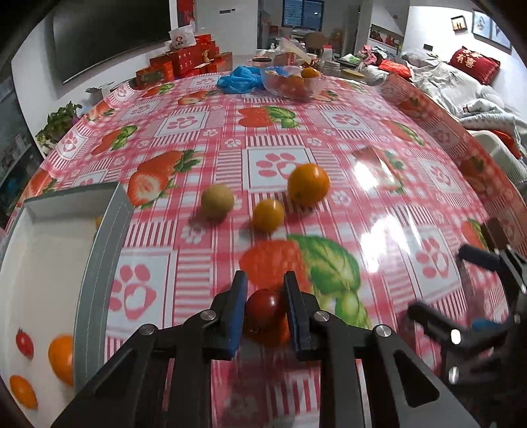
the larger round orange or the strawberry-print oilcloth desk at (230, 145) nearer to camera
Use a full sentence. Out of the larger round orange and the strawberry-print oilcloth desk, closest to the camera is the larger round orange.
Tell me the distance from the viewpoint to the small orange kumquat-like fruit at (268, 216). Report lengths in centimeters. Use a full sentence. The small orange kumquat-like fruit at (268, 216) appears at a camera distance of 14.2 cm.
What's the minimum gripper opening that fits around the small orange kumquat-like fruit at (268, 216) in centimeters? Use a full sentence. To fit around the small orange kumquat-like fruit at (268, 216), the fingers should spread 2.2 cm.
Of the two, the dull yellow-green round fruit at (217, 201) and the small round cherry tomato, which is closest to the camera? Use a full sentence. The dull yellow-green round fruit at (217, 201) and the small round cherry tomato differ in depth, and the closer of them is the small round cherry tomato.
